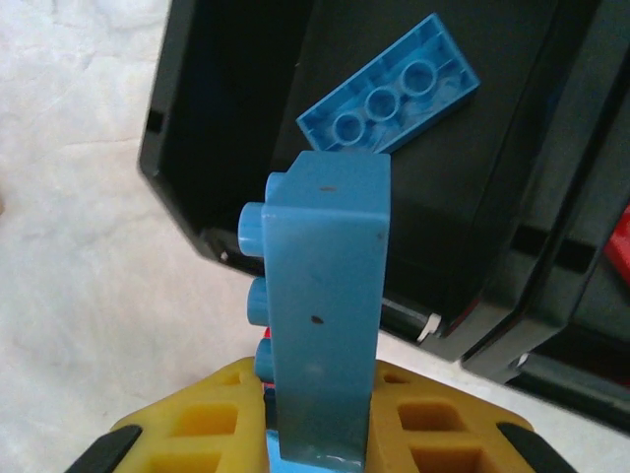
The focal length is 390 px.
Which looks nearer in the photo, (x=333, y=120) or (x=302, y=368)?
(x=302, y=368)

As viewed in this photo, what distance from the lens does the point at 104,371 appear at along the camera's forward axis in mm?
255

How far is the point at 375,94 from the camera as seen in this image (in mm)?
151

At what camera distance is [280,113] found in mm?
183

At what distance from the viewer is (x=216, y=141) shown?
14.4 centimetres

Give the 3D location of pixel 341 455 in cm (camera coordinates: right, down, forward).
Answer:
(0.6, 4.6, 8.1)

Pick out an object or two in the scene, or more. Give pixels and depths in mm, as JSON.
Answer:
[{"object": "end black plastic bin", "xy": [237, 89], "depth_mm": 146}, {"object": "blue studded plastic brick", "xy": [330, 315], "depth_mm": 66}]

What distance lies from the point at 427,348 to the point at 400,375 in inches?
2.71

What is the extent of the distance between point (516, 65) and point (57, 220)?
0.27 m

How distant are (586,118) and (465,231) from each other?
85mm

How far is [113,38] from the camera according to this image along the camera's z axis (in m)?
0.22

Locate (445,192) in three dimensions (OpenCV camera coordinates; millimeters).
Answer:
(58, -20, 167)

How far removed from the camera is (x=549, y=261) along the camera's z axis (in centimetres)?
8.9

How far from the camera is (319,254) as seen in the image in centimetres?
6.1

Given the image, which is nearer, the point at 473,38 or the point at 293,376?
the point at 293,376

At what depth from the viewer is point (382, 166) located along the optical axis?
0.250 feet

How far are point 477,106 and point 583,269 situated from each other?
3.75 inches

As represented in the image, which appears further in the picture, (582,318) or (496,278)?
(582,318)
